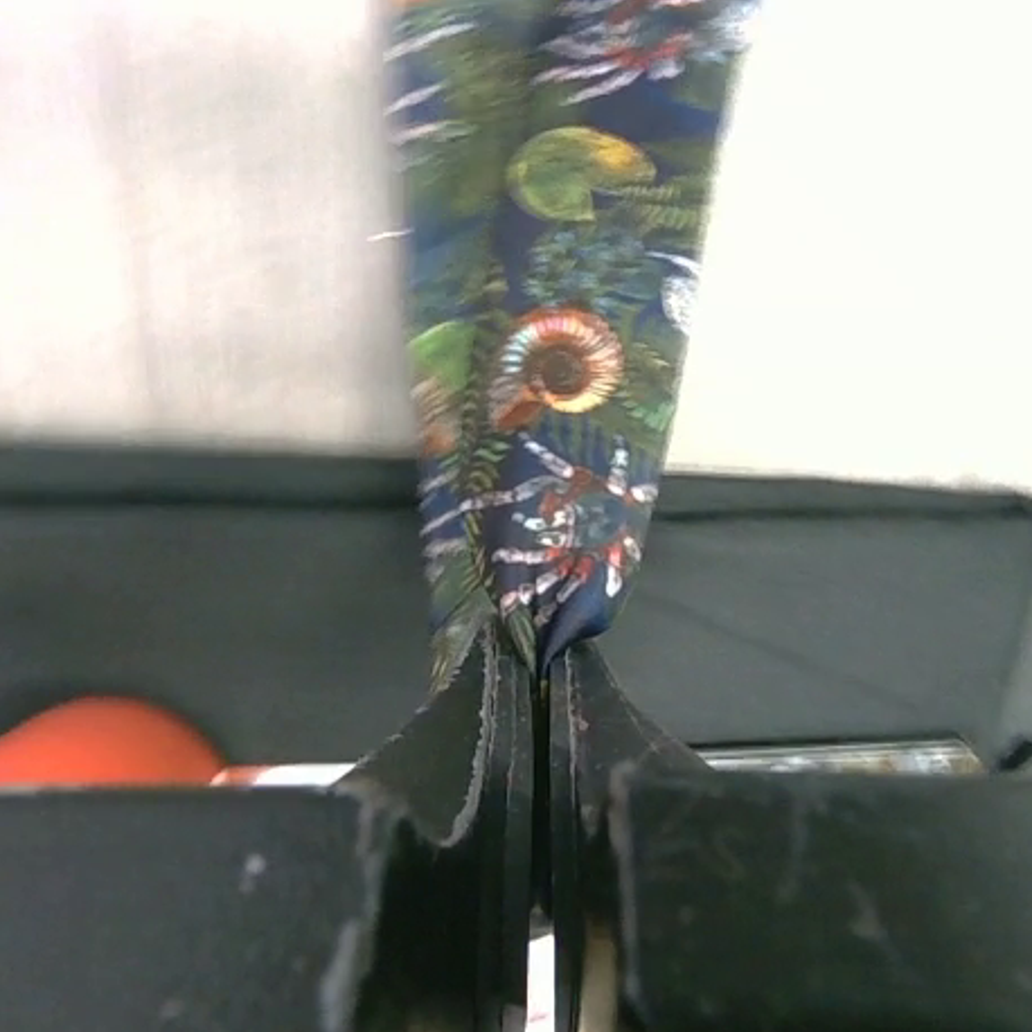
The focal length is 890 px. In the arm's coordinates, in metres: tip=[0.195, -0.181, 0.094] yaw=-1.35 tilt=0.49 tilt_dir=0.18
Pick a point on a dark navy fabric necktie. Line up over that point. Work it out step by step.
Dark navy fabric necktie: pixel (557, 104)
Going straight down, the gripper lands at: (533, 475)
Offset right in the image ~ 0.004 m
Offset up in the image ~ 0.083 m
Image right, in the arm's axes = (cos(yaw), sin(yaw)) = (cos(-1.35), sin(-1.35)) = (0.219, -0.976)
Image up, in the arm's axes = (-sin(yaw), cos(yaw)) = (0.976, 0.219)
Move = offset right * image right + offset up * image up = 0.004 * (0.219, -0.976) + 0.083 * (0.976, 0.219) = (0.082, 0.014) m
Target = tip + move = (0.195, -0.181) + (0.082, 0.014) = (0.277, -0.167) m
Length of the move = sqrt(0.082**2 + 0.014**2) = 0.083 m
Already lined up (within 0.02 m)? 0.083 >= 0.02, so no
